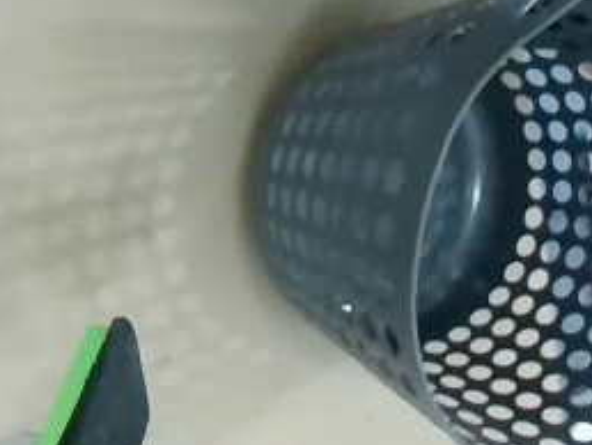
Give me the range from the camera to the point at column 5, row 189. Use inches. Looks like 16.2 in.
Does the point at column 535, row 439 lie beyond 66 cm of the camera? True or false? false
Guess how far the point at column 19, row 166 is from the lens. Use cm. Somewhere near 41.4 cm.
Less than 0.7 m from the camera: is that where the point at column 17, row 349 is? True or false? true
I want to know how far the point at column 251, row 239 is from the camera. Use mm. It's about 485 mm away.
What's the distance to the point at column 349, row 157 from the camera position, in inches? Its depth is about 14.1 in.
